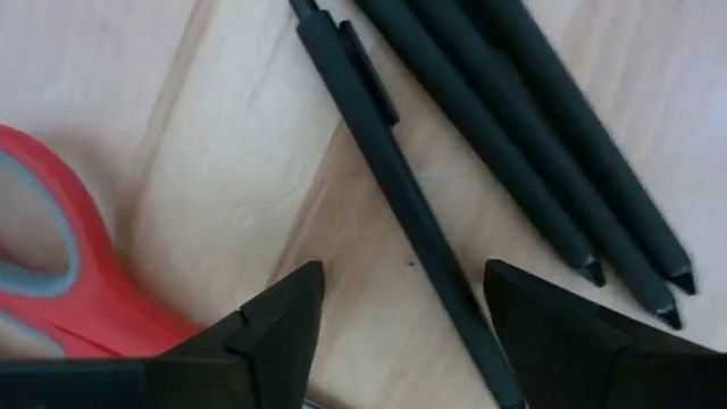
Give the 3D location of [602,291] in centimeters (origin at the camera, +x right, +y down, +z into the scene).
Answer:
(6.6, 2.3, 10.3)

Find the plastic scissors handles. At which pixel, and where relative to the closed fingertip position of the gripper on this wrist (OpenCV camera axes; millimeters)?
(51,273), offset (-91, -2, -16)

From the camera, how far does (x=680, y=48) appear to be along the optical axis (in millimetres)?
94

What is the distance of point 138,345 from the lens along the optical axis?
0.296 ft

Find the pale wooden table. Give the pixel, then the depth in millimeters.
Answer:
(250, 170), 94 millimeters

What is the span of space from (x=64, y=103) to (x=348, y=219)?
75 millimetres

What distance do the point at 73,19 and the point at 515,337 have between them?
0.13 metres

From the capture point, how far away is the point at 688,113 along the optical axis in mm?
97

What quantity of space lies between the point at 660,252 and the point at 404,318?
0.225 ft

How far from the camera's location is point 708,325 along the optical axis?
0.11 metres

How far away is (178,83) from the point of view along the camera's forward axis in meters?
0.09

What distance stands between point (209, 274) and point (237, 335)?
40 millimetres

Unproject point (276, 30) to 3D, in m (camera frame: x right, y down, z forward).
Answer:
(-0.022, -0.043, 0.089)

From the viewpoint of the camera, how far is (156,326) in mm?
91

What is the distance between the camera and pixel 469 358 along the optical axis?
0.352 feet

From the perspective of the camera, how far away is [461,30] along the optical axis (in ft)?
0.29
